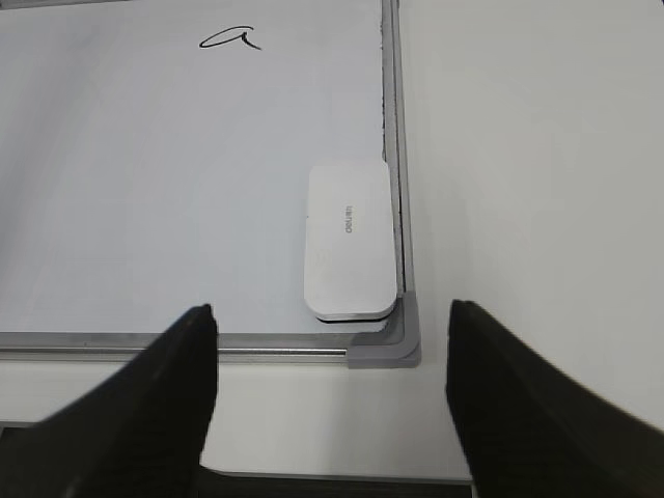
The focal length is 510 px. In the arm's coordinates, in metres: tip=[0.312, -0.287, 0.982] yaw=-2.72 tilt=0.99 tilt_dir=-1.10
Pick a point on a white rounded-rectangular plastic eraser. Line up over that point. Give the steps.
White rounded-rectangular plastic eraser: pixel (351, 239)
Going straight down, the gripper lands at: (350, 467)
Error right in the image ≈ 0.006 m
Error up in the image ≈ 0.143 m
Image right, in the arm's axes = (cos(yaw), sin(yaw)) = (cos(-2.72), sin(-2.72)) = (-0.912, -0.409)
Image up, in the arm's axes = (-sin(yaw), cos(yaw)) = (0.409, -0.912)
Move = error right × image right + error up × image up = 0.006 × (-0.912, -0.409) + 0.143 × (0.409, -0.912) = (0.053, -0.133) m
New position = tip + move = (0.312, -0.287) + (0.053, -0.133) = (0.365, -0.420) m
Distance to move = √(0.053² + (-0.133)²) = 0.143 m
Lined up already (within 0.02 m)? 0.143 ≥ 0.02, so no
